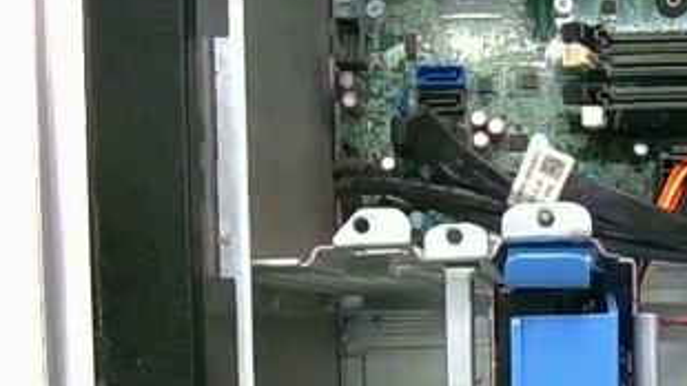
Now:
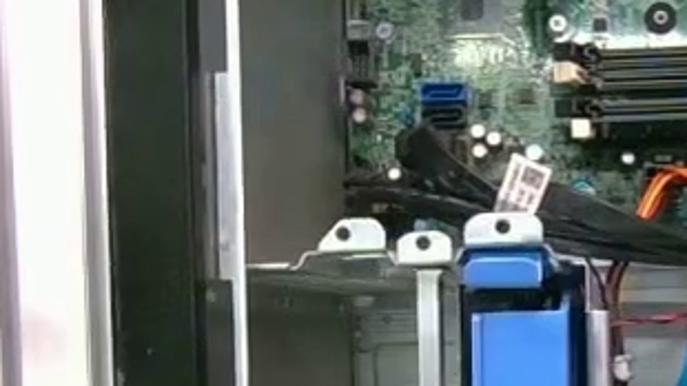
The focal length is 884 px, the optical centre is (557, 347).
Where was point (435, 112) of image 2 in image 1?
[431, 96]
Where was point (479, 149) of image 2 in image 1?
[480, 138]
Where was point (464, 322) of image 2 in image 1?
[499, 326]
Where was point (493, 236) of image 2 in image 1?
[534, 229]
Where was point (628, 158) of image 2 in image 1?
[640, 149]
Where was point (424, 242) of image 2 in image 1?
[455, 236]
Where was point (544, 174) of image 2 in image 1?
[565, 163]
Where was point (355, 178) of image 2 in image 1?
[346, 168]
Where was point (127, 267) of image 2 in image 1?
[112, 262]
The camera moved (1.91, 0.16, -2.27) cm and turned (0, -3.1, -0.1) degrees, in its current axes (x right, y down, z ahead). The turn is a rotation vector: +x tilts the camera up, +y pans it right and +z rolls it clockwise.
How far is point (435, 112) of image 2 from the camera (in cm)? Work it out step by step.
Match in image 1: (431, 96)
Lens distortion: small
Corrected for the turn = (431, 96) rotated by (0, 3.1, 0.1) degrees = (480, 97)
Shift in x = 480 - 435 = 45 px
Pixels from centre = 480 - 557 = -77 px
Depth = (focal length × move right - pixels from centre × move ahead) / shift = (884 × 1.91 - (-77) × (-2.27)) / 45 = (1688.44 - 174.79) / 45 = 1513.65 / 45 = 33.6 cm
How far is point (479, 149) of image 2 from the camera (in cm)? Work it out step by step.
Match in image 1: (480, 138)
Lens distortion: small
Corrected for the turn = (480, 138) rotated by (0, 3.1, 0.1) degrees = (528, 139)
Shift in x = 528 - 479 = 49 px
Pixels from centre = 528 - 557 = -29 px
Depth = (focal length × move right - pixels from centre × move ahead) / shift = (884 × 1.91 - (-29) × (-2.27)) / 49 = (1688.44 - 65.83) / 49 = 1622.61 / 49 = 33.1 cm
